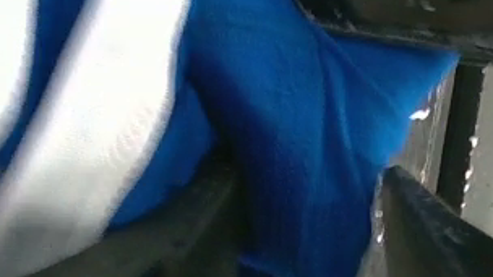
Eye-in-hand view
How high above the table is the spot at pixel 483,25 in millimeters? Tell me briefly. Its height is 64mm.
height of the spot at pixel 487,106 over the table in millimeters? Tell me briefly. Its height is 0mm.
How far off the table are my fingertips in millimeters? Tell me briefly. The tips are 21mm up.
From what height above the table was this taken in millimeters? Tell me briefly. The camera is at 108mm.
